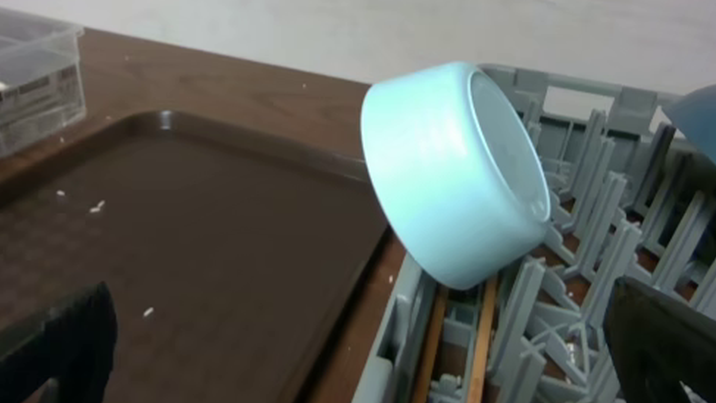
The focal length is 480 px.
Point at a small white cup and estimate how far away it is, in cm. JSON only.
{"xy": [450, 156], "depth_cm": 20.2}
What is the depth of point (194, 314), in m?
0.30
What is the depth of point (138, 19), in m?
0.73
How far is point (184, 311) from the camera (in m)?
0.30
